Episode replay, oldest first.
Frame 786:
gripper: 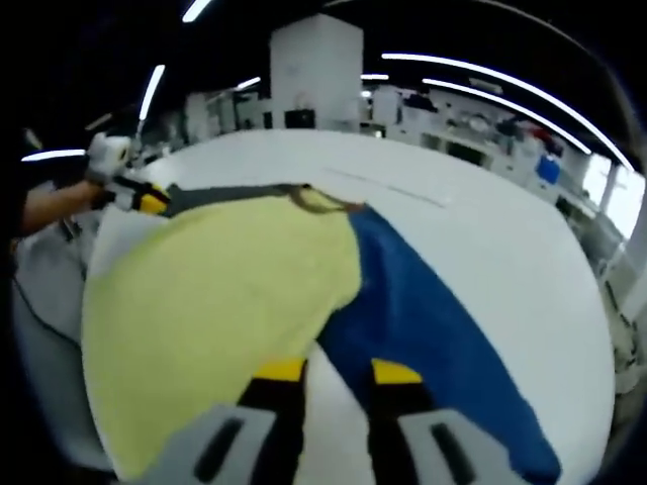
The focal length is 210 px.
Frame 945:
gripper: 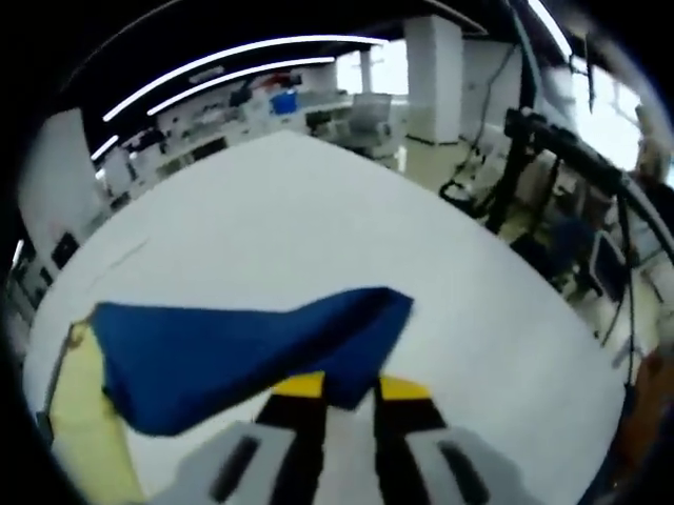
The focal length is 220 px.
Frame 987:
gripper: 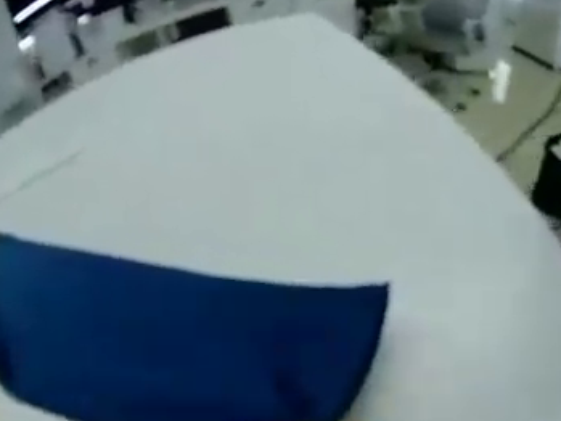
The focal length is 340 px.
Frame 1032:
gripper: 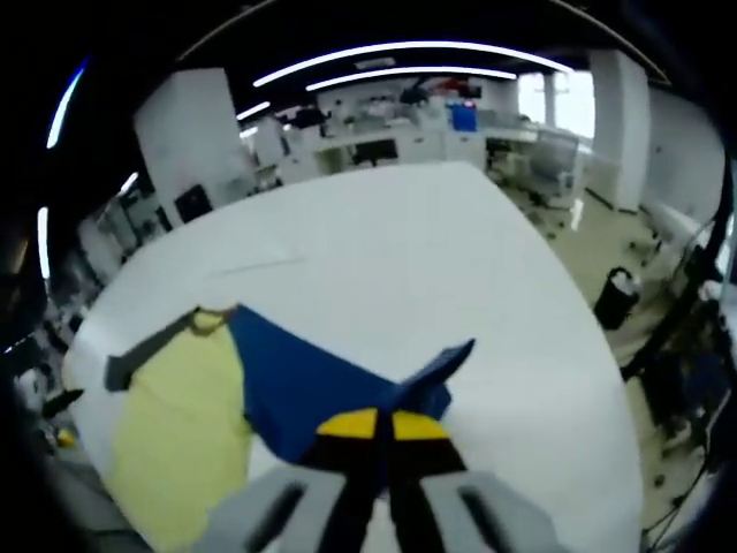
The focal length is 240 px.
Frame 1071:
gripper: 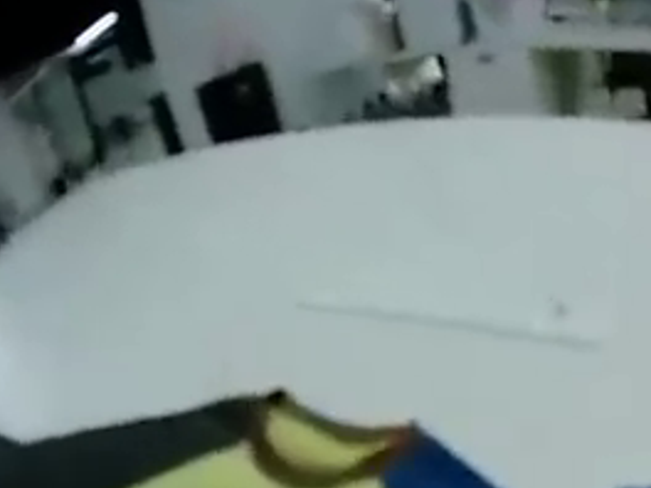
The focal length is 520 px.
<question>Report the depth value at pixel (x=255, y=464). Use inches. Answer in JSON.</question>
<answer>{"answer_in": 13.2}</answer>
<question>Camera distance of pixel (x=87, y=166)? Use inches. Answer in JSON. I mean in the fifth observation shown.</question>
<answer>{"answer_in": 203.1}</answer>
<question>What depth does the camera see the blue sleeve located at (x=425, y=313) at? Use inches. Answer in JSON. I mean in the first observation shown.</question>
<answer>{"answer_in": 6.5}</answer>
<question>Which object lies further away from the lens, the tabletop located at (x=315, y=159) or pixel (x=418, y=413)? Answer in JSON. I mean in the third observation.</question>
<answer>{"answer": "tabletop located at (x=315, y=159)"}</answer>
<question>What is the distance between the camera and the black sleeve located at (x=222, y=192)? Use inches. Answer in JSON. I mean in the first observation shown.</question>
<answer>{"answer_in": 14.6}</answer>
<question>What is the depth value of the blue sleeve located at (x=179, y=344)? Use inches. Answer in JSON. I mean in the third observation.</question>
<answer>{"answer_in": 6.0}</answer>
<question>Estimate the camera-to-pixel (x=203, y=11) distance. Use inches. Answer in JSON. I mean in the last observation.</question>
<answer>{"answer_in": 106.2}</answer>
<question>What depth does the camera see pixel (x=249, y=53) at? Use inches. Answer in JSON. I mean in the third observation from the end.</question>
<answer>{"answer_in": 22.7}</answer>
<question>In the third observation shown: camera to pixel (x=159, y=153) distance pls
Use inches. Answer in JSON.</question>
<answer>{"answer_in": 13.5}</answer>
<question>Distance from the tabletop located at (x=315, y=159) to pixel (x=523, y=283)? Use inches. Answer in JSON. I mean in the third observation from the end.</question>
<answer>{"answer_in": 7.0}</answer>
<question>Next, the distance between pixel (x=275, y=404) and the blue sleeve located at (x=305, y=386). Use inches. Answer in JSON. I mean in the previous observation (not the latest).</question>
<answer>{"answer_in": 1.6}</answer>
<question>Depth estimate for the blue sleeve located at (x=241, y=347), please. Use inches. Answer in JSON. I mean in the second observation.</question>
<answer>{"answer_in": 5.3}</answer>
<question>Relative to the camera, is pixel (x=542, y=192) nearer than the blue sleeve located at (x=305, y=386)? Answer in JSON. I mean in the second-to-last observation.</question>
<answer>{"answer": false}</answer>
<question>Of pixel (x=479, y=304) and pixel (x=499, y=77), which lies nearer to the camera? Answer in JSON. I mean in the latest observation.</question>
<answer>{"answer": "pixel (x=479, y=304)"}</answer>
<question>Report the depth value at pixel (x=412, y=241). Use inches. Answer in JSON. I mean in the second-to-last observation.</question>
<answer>{"answer_in": 16.6}</answer>
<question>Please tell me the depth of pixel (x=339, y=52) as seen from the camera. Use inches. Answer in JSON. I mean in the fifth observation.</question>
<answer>{"answer_in": 100.9}</answer>
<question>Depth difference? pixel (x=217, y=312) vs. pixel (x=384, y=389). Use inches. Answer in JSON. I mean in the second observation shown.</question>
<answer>{"answer_in": 2.8}</answer>
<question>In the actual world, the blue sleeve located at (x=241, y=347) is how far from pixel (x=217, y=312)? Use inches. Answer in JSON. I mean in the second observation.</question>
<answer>{"answer_in": 1.9}</answer>
